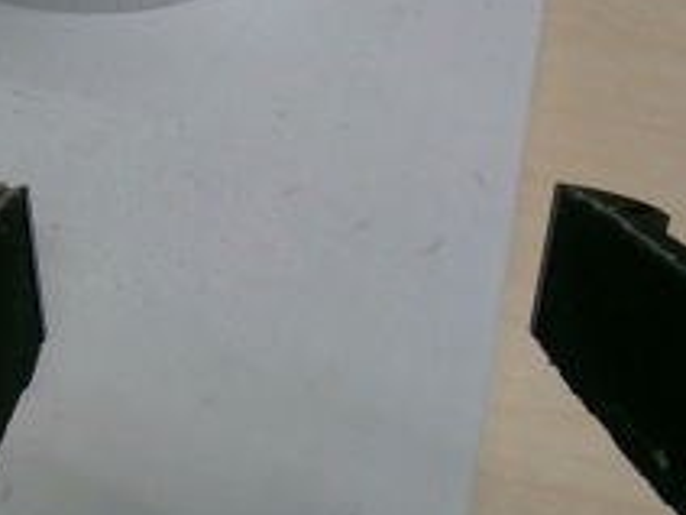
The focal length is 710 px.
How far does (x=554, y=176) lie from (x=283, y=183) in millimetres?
113

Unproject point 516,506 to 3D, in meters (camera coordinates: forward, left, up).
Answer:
(0.190, -0.044, -0.065)

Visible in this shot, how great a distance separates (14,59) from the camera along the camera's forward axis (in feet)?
0.871

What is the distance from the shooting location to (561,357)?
0.109 metres

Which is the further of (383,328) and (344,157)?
(344,157)

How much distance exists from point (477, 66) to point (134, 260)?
17.5 centimetres

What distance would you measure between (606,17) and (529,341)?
238 mm

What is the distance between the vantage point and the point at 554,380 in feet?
0.723

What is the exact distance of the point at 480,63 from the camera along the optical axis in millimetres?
310

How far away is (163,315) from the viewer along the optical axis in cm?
19.4

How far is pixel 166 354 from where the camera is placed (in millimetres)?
186

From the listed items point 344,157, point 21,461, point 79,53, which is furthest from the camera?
point 79,53

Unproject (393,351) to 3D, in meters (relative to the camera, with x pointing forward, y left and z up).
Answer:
(0.200, -0.013, -0.026)

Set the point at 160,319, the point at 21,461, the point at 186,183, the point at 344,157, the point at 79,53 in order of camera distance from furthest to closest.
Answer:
the point at 79,53 > the point at 344,157 > the point at 186,183 > the point at 160,319 > the point at 21,461

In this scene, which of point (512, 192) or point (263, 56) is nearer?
point (512, 192)

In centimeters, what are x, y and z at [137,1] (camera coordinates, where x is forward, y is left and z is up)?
(30.0, 9.0, 11.3)

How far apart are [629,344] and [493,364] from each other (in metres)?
0.127

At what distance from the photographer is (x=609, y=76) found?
0.351 m

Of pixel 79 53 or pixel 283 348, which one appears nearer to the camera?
pixel 283 348

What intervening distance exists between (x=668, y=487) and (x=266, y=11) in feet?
0.906

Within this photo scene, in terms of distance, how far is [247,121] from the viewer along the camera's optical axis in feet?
0.853

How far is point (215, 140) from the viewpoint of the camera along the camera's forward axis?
250 millimetres

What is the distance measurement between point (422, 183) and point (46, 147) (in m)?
0.131
